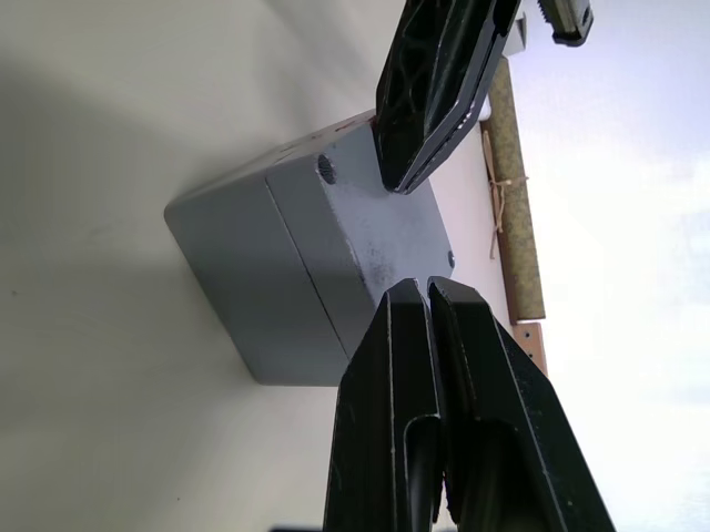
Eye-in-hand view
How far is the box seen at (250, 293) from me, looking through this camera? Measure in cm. 13.0 cm.
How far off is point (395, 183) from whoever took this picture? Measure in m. 0.135 m.
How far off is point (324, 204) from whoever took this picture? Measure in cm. 10.8 cm.
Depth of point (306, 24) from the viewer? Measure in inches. 9.1 in.
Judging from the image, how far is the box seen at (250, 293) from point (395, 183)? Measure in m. 0.055 m.
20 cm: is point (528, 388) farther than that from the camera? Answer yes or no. No.
